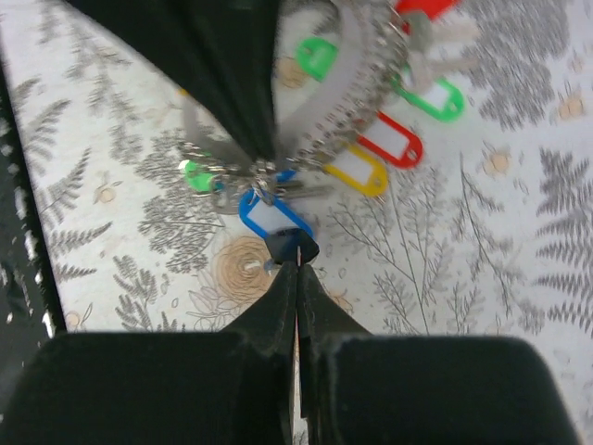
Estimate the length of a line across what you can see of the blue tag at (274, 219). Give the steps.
Physical size ≈ 2.2 cm
Endpoints: (260, 236), (286, 206)
Apparent size = √((286 − 260)² + (236 − 206)²) = 40 px
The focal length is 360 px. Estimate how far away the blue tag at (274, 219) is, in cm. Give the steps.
Distance = focal length × physical size ÷ apparent size = 360 × 2.2 ÷ 40 = 19.8 cm
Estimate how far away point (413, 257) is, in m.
0.22
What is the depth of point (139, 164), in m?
0.20
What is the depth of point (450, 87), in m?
0.21
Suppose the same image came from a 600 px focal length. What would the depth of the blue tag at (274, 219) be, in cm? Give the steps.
Distance = focal length × physical size ÷ apparent size = 600 × 2.2 ÷ 40 = 33.0 cm
